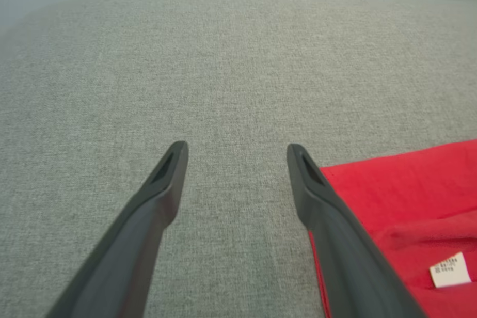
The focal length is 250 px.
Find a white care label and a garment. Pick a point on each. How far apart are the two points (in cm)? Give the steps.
White care label: pixel (448, 271), depth ≈ 12.8 cm
Garment: pixel (450, 199), depth ≈ 15.0 cm
Gap in the image plane ≈ 3.9 cm
Depth gap = 15.0 - 12.8 = 2.2 cm
Distance = sqrt(gap in the image plane^2 + depth gap^2) = sqrt(3.9^2 + 2.2^2) = 4.5 cm
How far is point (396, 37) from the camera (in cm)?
24.8
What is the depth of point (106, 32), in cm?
24.6
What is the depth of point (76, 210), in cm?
14.9
